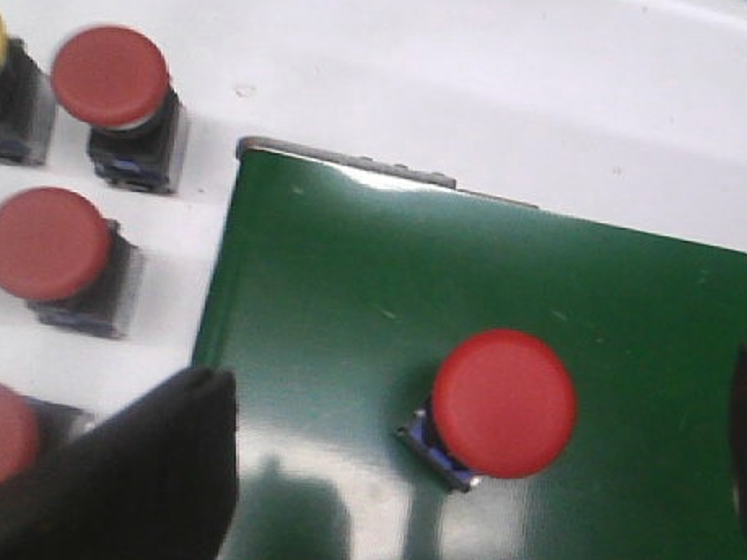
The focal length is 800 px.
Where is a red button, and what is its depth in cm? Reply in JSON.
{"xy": [503, 391], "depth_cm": 21.0}
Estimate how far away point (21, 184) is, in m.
0.336
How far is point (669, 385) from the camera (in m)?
0.297
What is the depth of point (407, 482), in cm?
26.9
